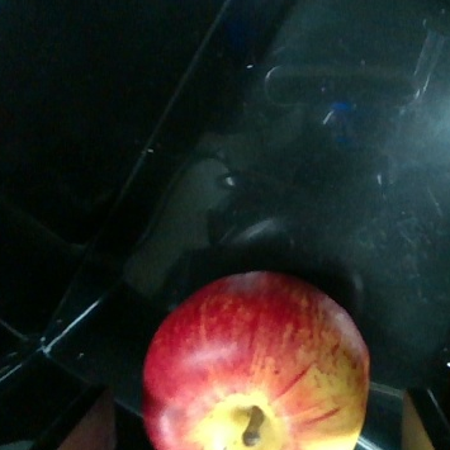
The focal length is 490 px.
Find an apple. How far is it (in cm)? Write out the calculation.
Location: (257, 363)
Opposite edges: (146, 359), (364, 413)
Span in the image = √((364 − 146)² + (413 − 359)²) = 225 px
True span ≈ 6.7 cm
Distance = focal length × true span / span in the image = 490 × 6.7 / 225 = 14.6 cm
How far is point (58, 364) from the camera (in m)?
0.223
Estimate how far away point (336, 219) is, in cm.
19.0
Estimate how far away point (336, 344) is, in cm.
14.4
